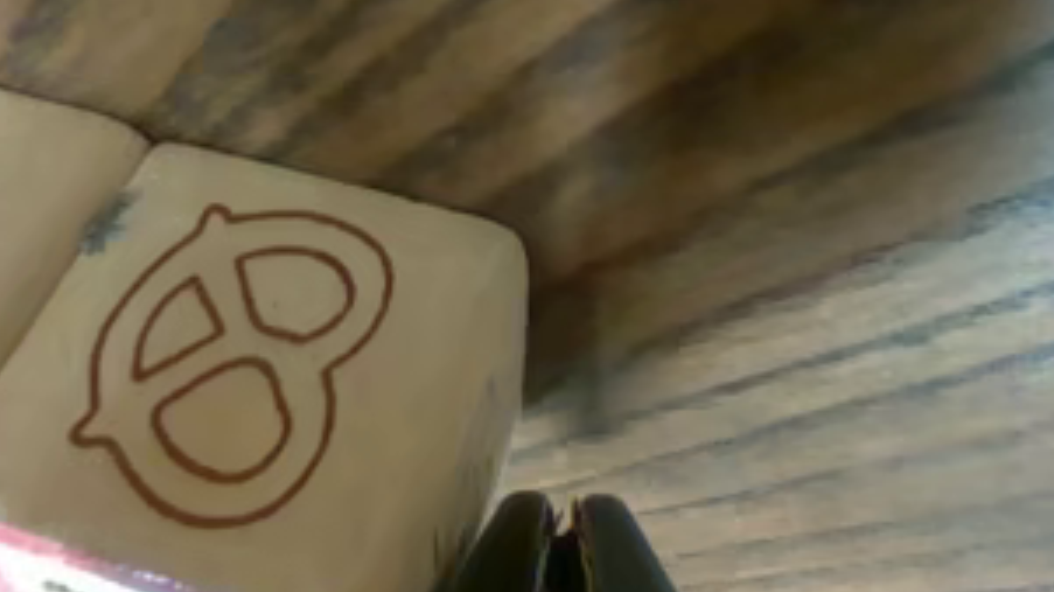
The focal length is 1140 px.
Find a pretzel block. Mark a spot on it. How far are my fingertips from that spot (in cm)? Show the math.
Where the fingertips would meet: at (554, 556), depth ≈ 9.5 cm
Pretzel block: at (236, 429), depth ≈ 7.1 cm
Forward = object depth - fingertip depth = 7.1 - 9.5 = -2.4 cm
Right of the fingertips ≈ -2.0 cm
Down from the fingertips ≈ -1.7 cm
Distance = √(forward² + right² + down²) = √((-2.4)² + (-2.0)² + (-1.7)²) = 3.6 cm
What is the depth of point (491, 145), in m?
0.076
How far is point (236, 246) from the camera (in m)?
0.079
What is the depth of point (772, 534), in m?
0.105
